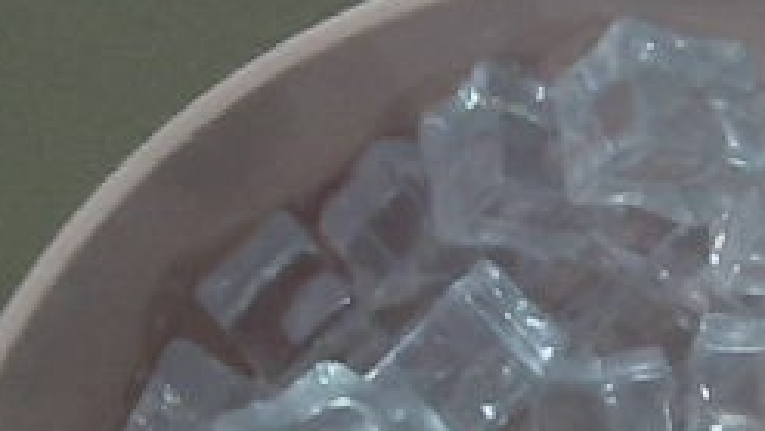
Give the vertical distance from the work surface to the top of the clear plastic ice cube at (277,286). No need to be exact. Roughly 6 centimetres
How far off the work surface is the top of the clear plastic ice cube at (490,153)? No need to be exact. Roughly 7 centimetres
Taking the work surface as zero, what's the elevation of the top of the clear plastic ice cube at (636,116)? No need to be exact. Roughly 8 centimetres
